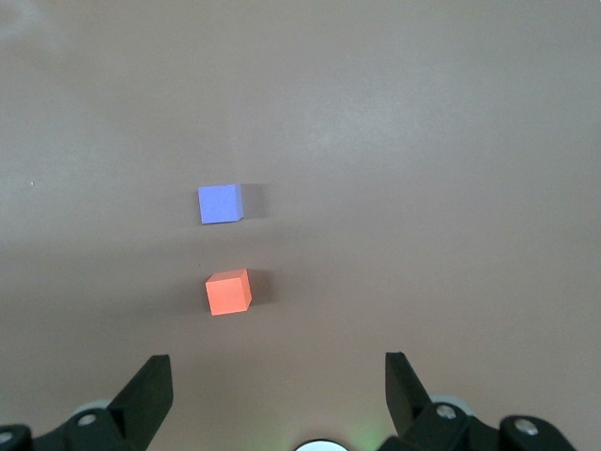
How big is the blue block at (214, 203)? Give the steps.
True span ≈ 6.8 cm
Endpoints: (200, 205), (241, 202)
Span in pixels = √((241 - 200)² + (205 - 202)²) = 41 px
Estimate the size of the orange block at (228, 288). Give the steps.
True span ≈ 7.4 cm
Endpoints: (225, 271), (232, 312)
Span in pixels = √((232 - 225)² + (312 - 271)²) = 42 px
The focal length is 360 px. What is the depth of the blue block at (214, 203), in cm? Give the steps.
Depth = focal length × true span / span in pixels = 360 × 6.8 / 41 = 59.7 cm
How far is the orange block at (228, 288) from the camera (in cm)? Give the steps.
Depth = focal length × true span / span in pixels = 360 × 7.4 / 42 = 63.4 cm
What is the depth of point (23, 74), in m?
0.630
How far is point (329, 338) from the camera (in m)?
0.700
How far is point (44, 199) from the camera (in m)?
0.665
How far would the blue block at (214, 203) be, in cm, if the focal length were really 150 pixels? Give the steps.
Depth = focal length × true span / span in pixels = 150 × 6.8 / 41 = 24.9 cm
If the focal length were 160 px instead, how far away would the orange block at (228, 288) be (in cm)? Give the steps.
Depth = focal length × true span / span in pixels = 160 × 7.4 / 42 = 28.2 cm
